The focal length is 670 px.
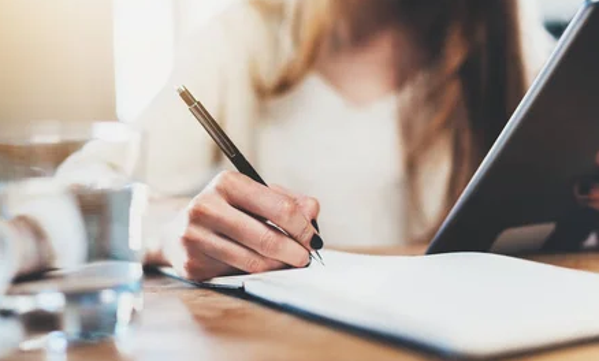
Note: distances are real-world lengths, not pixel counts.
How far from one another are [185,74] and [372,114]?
363 millimetres

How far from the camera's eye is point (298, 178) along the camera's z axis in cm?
126

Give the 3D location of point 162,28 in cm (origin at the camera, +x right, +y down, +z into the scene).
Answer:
(-44, -50, 221)

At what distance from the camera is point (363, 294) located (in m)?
0.37

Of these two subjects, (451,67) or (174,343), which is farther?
(451,67)

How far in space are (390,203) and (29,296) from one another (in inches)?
35.6

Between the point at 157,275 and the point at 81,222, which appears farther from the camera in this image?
the point at 157,275

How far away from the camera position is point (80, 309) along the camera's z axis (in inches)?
14.8

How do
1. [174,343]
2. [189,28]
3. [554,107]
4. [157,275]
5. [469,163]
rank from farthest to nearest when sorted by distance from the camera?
1. [189,28]
2. [469,163]
3. [157,275]
4. [554,107]
5. [174,343]

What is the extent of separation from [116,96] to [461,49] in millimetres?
1060

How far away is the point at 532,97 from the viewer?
0.49m

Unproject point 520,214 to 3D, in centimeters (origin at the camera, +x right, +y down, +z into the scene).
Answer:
(20, 3, 59)

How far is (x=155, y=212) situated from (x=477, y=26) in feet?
2.61

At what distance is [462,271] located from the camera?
437 mm

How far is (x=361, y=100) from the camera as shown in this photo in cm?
127

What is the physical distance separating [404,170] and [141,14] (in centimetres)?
122

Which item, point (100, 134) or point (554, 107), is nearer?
point (100, 134)

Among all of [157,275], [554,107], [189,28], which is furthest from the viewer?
[189,28]

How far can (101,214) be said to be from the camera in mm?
395

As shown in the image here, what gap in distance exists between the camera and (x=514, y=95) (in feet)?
3.99

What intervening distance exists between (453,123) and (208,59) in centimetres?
48

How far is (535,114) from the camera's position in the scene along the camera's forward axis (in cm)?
50

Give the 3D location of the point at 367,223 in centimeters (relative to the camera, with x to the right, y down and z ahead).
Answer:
(13, 8, 123)
